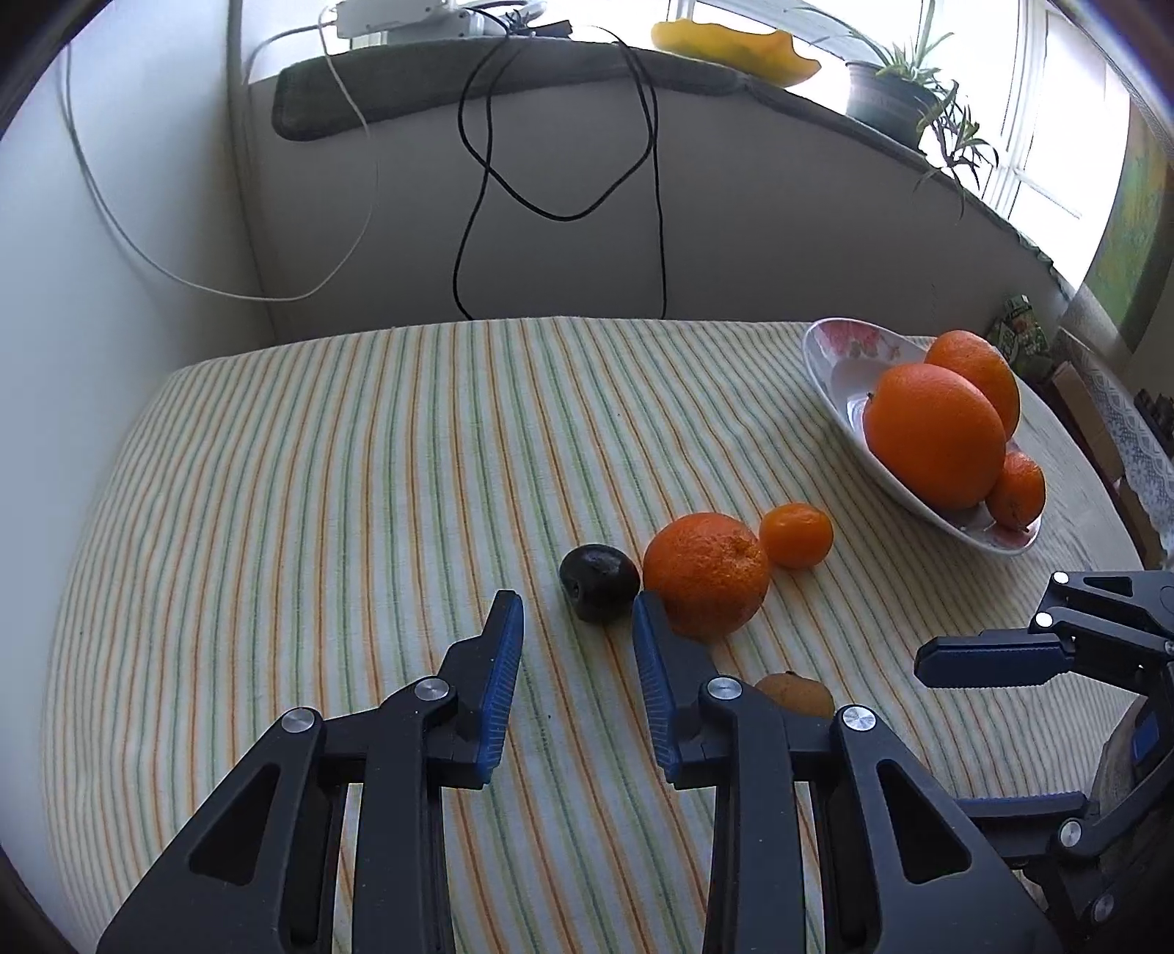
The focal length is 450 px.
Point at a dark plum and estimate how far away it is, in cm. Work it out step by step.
Location: (599, 581)
Edges: (582, 545), (619, 618)
Size in pixels = √((619 − 582)² + (618 − 545)²) = 82 px
Physical size ≈ 2.5 cm
Distance = focal length × physical size / size in pixels = 450 × 2.5 / 82 = 13.7 cm
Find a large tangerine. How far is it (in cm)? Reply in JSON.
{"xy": [706, 573], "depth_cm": 11.8}
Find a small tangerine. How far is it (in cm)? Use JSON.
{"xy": [795, 535], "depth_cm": 14.6}
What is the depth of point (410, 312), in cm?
41.0
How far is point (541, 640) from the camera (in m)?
0.133
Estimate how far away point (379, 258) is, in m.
0.358
